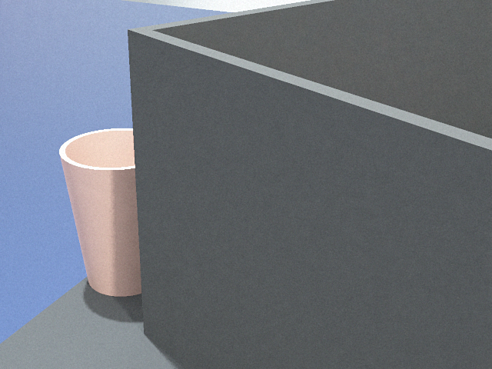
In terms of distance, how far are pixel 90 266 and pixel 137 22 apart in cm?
494.3

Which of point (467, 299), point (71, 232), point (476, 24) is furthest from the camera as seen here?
point (71, 232)

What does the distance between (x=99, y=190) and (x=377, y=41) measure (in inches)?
7.40

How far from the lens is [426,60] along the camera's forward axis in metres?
0.494

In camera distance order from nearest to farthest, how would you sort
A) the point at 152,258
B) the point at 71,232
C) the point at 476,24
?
the point at 152,258 → the point at 476,24 → the point at 71,232

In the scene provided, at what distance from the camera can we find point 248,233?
1.038ft

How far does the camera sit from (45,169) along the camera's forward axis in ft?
9.373

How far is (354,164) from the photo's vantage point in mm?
258

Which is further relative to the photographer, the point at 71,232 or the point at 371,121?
the point at 71,232

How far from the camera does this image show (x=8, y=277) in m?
2.145

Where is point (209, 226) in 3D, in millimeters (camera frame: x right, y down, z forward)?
(-16, 19, 338)

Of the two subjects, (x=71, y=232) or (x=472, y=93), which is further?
(x=71, y=232)

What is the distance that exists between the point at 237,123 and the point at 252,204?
34 mm

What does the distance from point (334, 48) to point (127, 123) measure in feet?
9.737

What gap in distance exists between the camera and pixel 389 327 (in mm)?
266

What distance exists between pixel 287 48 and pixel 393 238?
182mm

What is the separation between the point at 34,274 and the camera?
7.104ft

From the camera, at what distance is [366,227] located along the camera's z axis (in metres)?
0.261

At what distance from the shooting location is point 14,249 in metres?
2.295

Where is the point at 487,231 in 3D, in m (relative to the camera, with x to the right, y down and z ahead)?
(0.072, 0.014, 0.223)

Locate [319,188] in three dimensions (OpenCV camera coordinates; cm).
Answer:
(2.7, 0.2, 27.5)

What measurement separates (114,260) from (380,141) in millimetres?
235

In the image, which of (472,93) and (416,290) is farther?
(472,93)
